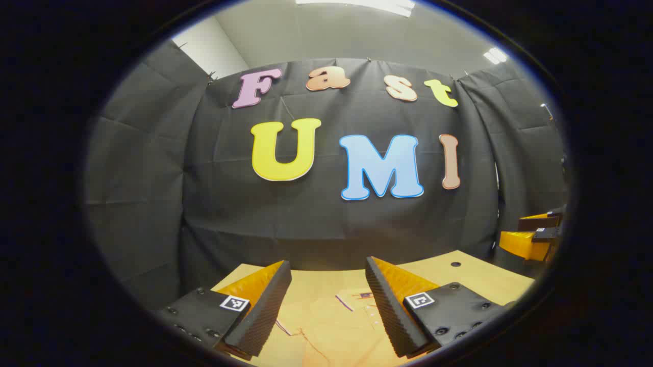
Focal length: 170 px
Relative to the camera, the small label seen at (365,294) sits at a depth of 44.8 cm.
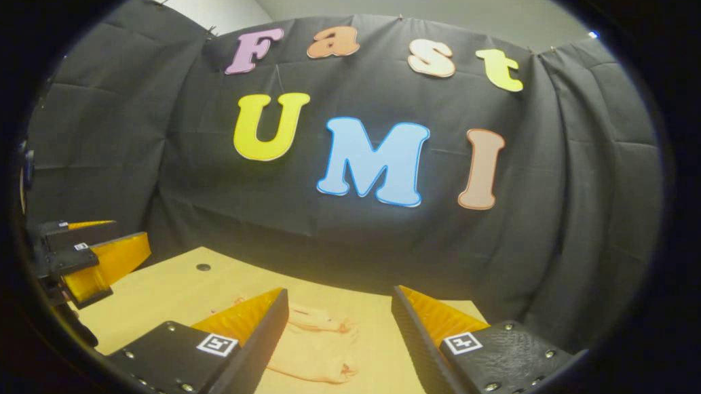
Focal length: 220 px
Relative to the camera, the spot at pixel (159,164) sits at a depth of 70.9 cm.
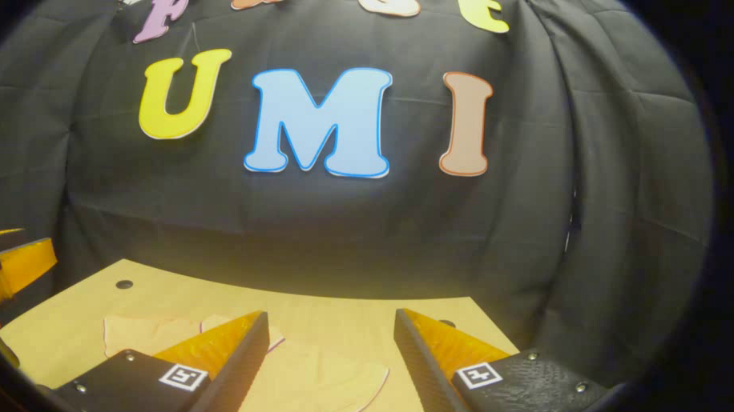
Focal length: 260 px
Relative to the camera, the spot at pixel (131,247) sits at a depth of 52.0 cm.
